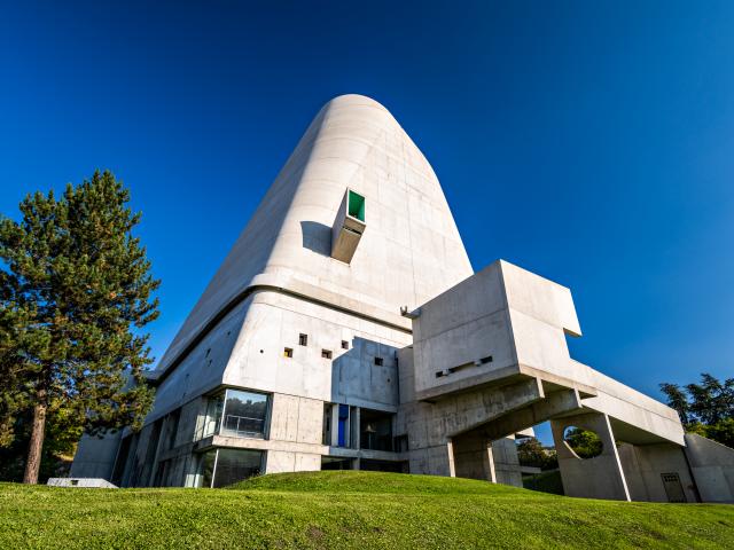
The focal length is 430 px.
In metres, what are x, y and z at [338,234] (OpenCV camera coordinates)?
(-1.83, -2.65, 27.84)

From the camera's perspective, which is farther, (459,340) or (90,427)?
(459,340)

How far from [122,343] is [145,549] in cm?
1281

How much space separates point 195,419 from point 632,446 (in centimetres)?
3000

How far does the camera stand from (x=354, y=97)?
1860 inches

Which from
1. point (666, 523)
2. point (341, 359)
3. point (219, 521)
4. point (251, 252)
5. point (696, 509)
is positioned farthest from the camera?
point (251, 252)

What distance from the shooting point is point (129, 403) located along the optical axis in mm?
17391

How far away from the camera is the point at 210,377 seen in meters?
21.7

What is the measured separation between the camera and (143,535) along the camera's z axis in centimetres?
638

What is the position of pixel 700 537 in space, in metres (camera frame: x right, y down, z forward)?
(9.22, 7.29, 11.82)

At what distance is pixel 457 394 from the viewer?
874 inches

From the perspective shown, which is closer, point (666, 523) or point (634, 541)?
point (634, 541)

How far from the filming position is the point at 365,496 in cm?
1073

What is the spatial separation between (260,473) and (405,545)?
44.3 ft

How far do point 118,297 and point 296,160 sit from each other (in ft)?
84.2

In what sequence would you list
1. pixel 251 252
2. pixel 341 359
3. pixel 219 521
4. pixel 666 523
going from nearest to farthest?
pixel 219 521, pixel 666 523, pixel 341 359, pixel 251 252

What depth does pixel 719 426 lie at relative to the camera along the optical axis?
118ft

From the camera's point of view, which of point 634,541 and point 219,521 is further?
point 634,541

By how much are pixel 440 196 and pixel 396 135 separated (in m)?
8.03

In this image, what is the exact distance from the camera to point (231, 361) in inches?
808

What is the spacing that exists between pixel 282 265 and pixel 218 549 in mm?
20252

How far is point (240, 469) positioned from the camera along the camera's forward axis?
19500mm

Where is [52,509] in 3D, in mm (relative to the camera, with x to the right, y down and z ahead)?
(-5163, 3847, 7004)
